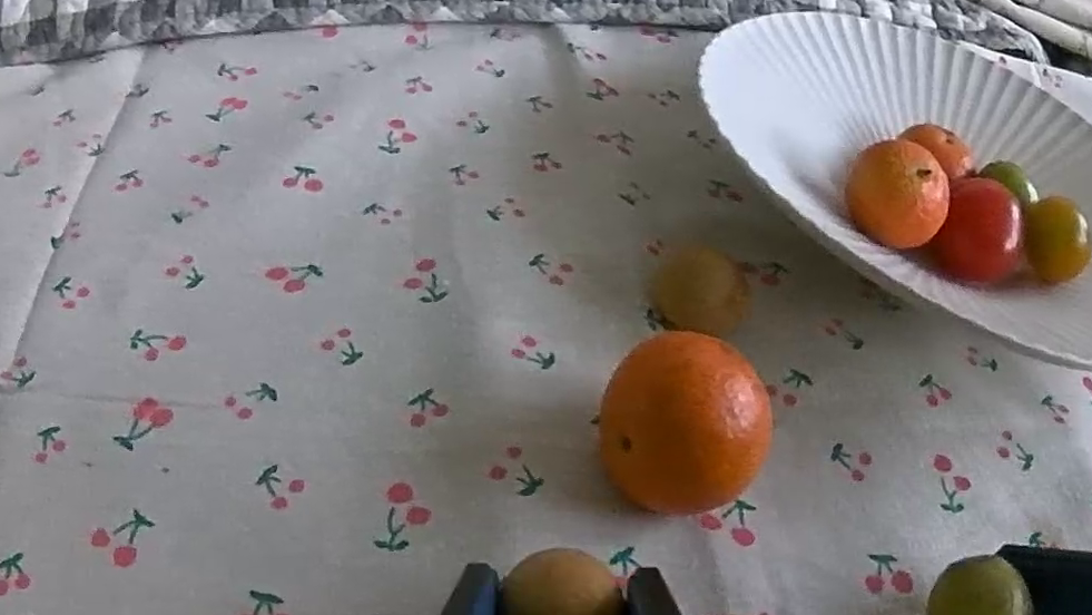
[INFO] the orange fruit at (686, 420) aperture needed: 4 centimeters
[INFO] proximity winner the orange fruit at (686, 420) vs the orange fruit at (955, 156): The orange fruit at (686, 420)
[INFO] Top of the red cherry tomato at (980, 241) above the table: 3 centimeters
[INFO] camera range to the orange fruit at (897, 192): 25 centimeters
